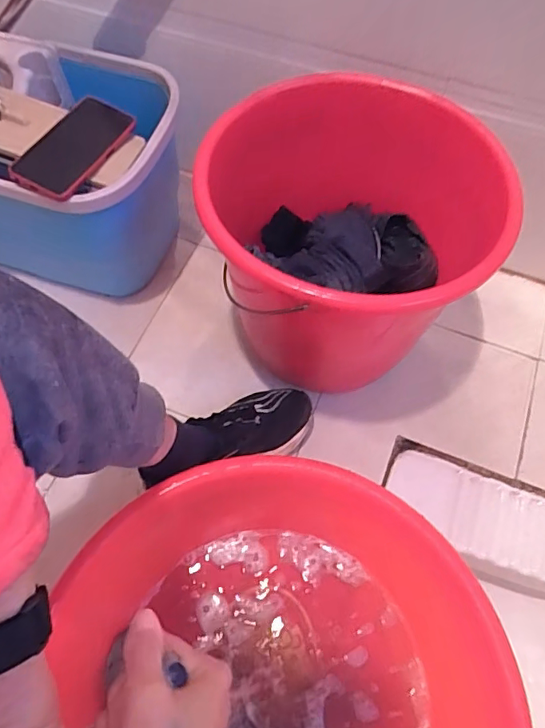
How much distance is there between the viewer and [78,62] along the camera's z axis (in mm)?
758

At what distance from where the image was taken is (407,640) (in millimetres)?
606

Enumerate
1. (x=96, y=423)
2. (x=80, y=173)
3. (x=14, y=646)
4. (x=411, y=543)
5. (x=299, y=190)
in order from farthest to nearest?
1. (x=299, y=190)
2. (x=80, y=173)
3. (x=411, y=543)
4. (x=96, y=423)
5. (x=14, y=646)

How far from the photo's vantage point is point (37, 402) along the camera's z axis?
0.302 meters

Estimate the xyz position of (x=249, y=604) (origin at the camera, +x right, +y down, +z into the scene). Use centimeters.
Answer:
(-2.8, 29.9, 63.1)

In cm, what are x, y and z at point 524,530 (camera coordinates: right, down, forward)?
(35.2, 23.1, 70.6)

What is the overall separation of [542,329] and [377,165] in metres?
0.405

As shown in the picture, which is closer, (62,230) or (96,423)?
(96,423)

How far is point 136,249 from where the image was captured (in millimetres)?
869

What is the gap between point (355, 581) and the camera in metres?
0.650

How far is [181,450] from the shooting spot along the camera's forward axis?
619 mm

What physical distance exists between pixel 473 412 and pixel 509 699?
0.398 meters

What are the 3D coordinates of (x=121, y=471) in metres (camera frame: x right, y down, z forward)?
(-0.212, 0.151, 0.709)

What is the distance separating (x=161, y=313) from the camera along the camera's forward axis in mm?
855

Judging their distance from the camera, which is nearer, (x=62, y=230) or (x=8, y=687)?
(x=8, y=687)

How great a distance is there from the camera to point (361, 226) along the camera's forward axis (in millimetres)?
694

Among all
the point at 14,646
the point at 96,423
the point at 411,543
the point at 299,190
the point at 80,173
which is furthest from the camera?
the point at 299,190

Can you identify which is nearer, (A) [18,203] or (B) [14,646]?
(B) [14,646]

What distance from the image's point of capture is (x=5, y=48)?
74.7 cm

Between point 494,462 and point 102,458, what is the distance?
1.880ft

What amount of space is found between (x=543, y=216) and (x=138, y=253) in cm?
70.6

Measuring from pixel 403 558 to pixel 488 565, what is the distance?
0.599 ft

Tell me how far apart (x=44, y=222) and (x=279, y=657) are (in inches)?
24.48
